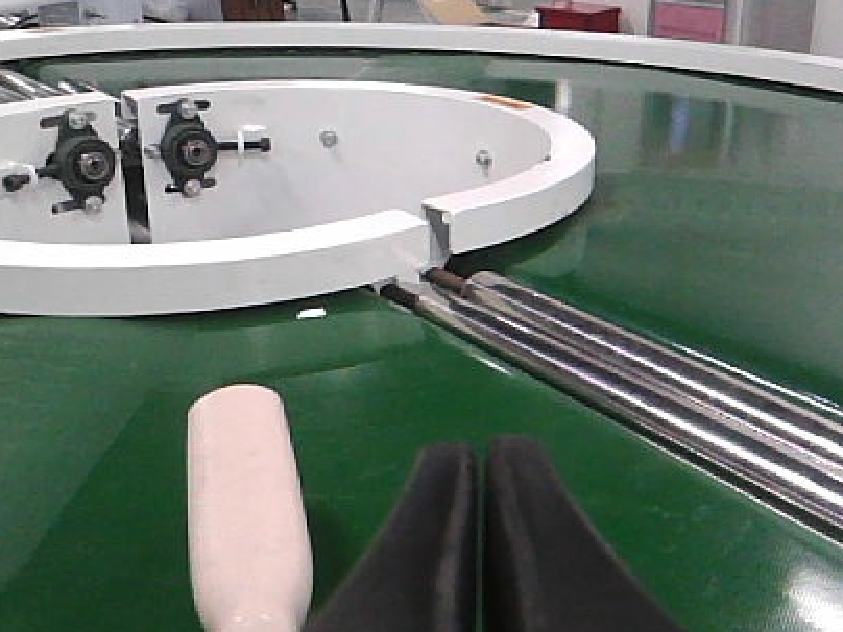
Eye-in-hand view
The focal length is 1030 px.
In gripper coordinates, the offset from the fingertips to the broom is 0.069 m to the left, 0.128 m down and 0.179 m forward.
